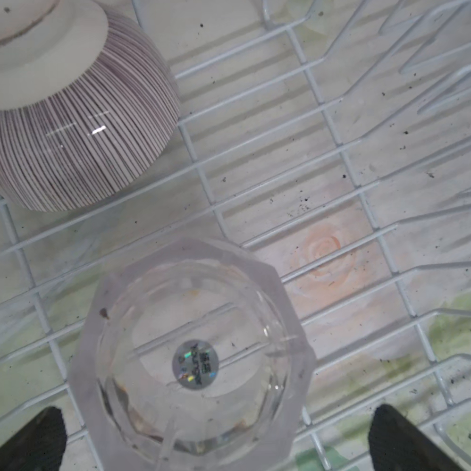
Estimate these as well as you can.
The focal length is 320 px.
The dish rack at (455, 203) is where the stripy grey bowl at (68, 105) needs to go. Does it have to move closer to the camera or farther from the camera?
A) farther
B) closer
A
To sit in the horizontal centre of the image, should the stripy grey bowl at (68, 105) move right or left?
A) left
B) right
B
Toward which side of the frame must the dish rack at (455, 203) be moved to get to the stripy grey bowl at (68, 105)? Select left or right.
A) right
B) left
B
